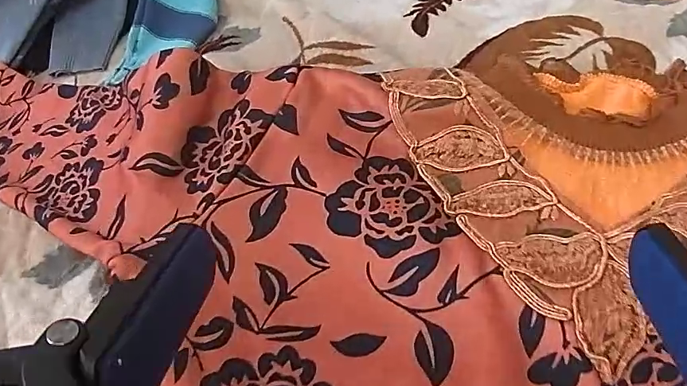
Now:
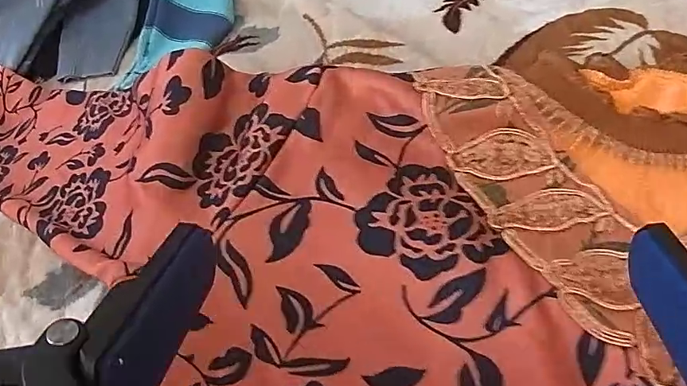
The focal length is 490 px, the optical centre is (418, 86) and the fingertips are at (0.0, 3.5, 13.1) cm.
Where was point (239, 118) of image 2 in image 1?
[223, 113]
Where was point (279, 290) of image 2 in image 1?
[258, 266]
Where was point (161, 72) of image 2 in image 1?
[152, 69]
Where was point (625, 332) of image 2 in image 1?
[562, 307]
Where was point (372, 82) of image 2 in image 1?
[344, 81]
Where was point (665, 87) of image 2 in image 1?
[613, 91]
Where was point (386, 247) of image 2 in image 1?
[353, 229]
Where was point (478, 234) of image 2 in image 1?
[433, 218]
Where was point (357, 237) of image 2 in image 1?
[327, 220]
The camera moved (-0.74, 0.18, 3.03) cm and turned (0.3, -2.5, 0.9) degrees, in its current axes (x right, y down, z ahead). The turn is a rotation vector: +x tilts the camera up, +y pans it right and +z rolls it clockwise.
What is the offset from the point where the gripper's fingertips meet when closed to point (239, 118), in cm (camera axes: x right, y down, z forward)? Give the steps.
Same point in image 1: (223, 113)
Lens distortion: small
Without the rotation = (223, 113) rotated by (-0.3, 2.5, -0.9) degrees = (248, 118)
Shift in x = 248 - 239 = 9 px, too small to triangulate
Depth ≈ 30.0 cm
Right of the camera ≈ -11.5 cm
Down from the camera ≈ 2.1 cm
From the fingertips = (right, down, depth) - fingertips = (-11.5, 2.1, 30.0) - (0.0, 3.5, 13.1) = (-11.5, -1.4, 16.9) cm
Would closing now pinch that exact spot? no
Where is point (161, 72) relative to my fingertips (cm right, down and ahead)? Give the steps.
Same point in image 1: (152, 69)
Lens distortion: too large to triangulate
Depth ≈ 30.4 cm
Right of the camera ≈ -17.7 cm
Down from the camera ≈ -1.0 cm
From the fingertips = (right, down, depth) - fingertips = (-17.7, -1.0, 30.4) - (0.0, 3.5, 13.1) = (-17.7, -4.5, 17.3) cm
Would closing now pinch that exact spot? no
